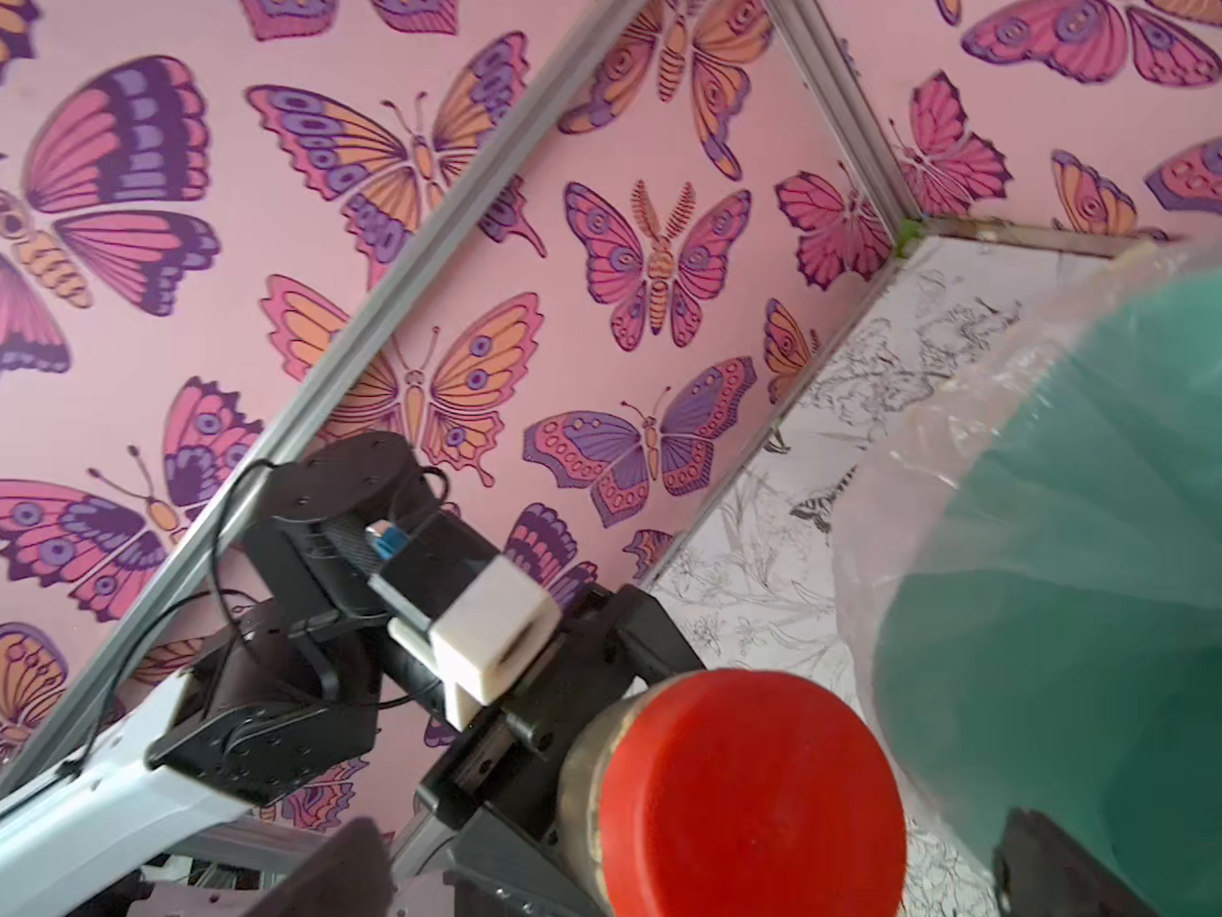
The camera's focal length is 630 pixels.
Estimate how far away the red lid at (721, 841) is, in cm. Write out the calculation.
Physical size: about 6.9 cm
Opposite edges: (601, 841), (905, 841)
Size in the image = 905 - 601 = 304 px
Distance from the camera = focal length * physical size / size in the image = 630 * 6.9 / 304 = 14.3 cm
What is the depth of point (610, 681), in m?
0.26
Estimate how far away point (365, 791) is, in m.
0.78
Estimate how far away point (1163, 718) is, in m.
0.37
